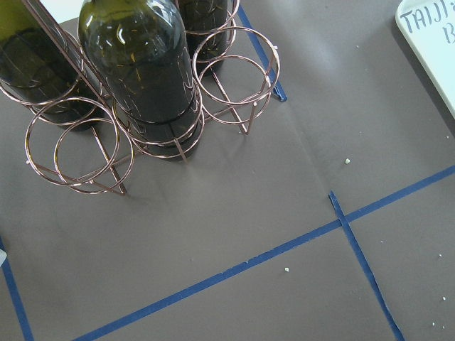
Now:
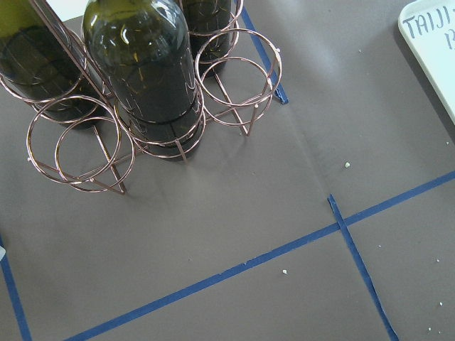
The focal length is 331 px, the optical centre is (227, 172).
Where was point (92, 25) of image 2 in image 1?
[87, 26]
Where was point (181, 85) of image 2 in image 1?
[179, 85]
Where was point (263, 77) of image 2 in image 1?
[261, 75]
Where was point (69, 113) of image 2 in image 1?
[67, 115]
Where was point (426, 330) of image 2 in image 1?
[430, 325]
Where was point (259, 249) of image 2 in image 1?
[261, 248]
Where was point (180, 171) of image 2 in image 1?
[180, 171]
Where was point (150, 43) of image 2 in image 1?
[146, 43]
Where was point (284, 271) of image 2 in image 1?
[286, 269]
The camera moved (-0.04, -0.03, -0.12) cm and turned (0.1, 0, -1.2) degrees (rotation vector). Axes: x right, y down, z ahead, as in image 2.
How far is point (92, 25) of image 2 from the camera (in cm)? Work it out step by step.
In image 1: (87, 26)
Lens distortion: small
Corrected for the turn = (87, 26) rotated by (-0.1, 0, 1.2) degrees = (90, 24)
Disparity in x = 90 - 92 = -2 px, too small to triangulate
Depth by eye ≈ 21.2 cm
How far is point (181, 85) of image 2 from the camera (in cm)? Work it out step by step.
In image 1: (179, 85)
Lens distortion: small
Corrected for the turn = (179, 85) rotated by (-0.1, 0, 1.2) degrees = (181, 85)
Disparity in x = 181 - 181 = 0 px, too small to triangulate
Depth by eye ≈ 27.8 cm
